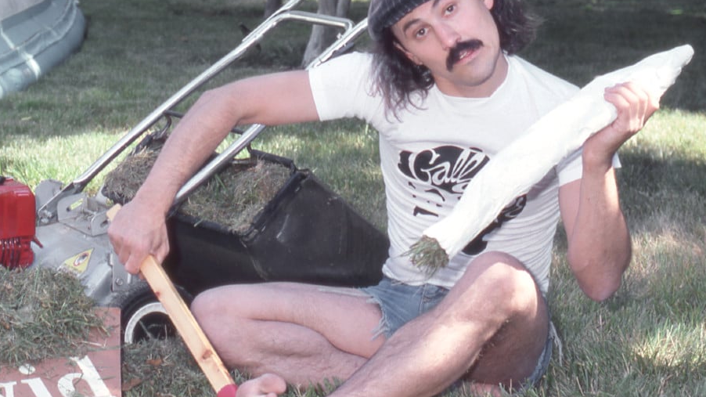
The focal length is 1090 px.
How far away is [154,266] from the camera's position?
8.28 ft

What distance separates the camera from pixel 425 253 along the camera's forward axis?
7.30 ft

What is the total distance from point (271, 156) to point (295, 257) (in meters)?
0.33

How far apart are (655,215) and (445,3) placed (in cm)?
198

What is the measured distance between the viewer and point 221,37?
10220 millimetres

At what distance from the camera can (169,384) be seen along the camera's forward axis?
2.70 metres

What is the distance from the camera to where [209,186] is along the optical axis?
302cm

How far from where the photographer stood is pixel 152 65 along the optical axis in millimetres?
8402

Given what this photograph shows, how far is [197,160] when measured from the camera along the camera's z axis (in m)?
2.67

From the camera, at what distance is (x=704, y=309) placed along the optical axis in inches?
124

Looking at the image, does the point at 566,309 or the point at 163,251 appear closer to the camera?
the point at 163,251

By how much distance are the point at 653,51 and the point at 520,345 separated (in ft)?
24.5

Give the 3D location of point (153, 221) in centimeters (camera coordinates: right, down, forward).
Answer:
(-47, 5, 257)

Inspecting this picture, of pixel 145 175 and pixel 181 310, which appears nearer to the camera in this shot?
pixel 181 310

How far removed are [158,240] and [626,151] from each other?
10.5ft

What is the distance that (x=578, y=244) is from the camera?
7.69ft

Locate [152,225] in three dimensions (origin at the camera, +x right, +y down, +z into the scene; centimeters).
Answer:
(-47, 6, 256)

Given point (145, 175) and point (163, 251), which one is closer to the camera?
point (163, 251)

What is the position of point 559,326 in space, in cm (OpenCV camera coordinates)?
(58, 36, 304)

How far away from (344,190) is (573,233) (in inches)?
84.9

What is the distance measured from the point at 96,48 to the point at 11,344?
23.9 feet
